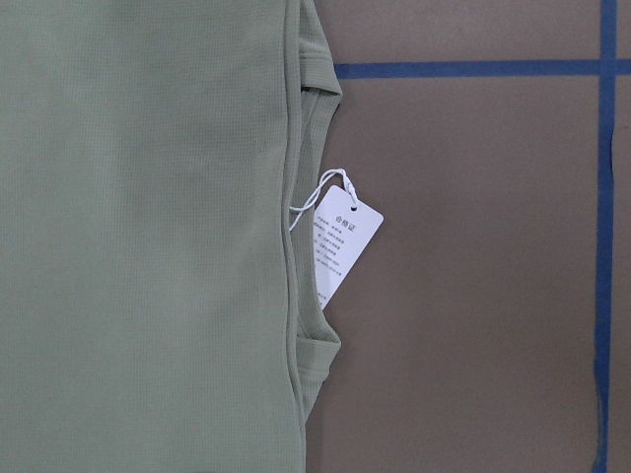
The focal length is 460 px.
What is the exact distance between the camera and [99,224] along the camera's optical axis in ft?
0.981

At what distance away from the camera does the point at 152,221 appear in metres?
0.297

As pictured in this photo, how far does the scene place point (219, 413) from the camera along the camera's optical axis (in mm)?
296

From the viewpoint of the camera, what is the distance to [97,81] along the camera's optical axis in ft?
0.979

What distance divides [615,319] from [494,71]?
0.174m

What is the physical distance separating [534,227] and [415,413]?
14.1 centimetres

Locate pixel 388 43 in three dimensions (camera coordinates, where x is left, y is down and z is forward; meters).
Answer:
(-0.046, -0.122, 0.290)

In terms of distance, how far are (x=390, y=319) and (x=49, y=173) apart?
0.797 feet

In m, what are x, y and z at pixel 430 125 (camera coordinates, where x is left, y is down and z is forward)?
(-0.072, -0.070, 0.290)

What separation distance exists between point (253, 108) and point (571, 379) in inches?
10.41

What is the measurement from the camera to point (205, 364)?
296mm

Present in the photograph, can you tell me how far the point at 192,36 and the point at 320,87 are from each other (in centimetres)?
9.1

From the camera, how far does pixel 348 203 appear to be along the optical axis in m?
0.292

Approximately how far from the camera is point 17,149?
0.985 feet

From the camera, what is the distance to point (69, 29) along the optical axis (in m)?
0.300

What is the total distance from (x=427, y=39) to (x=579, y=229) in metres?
0.153

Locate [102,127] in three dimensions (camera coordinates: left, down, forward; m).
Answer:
(0.140, -0.070, 0.298)

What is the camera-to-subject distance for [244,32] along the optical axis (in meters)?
0.293
